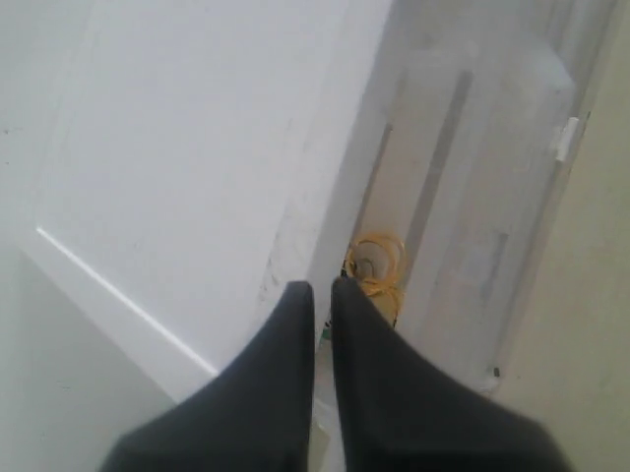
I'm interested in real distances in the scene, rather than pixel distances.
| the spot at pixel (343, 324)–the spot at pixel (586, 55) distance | 340mm. |
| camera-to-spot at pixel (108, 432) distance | 445mm. |
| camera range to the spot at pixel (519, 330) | 349mm. |
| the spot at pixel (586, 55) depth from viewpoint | 346mm. |
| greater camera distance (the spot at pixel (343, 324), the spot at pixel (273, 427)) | The spot at pixel (343, 324). |
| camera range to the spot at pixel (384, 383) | 73mm. |
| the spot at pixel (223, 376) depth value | 76mm. |
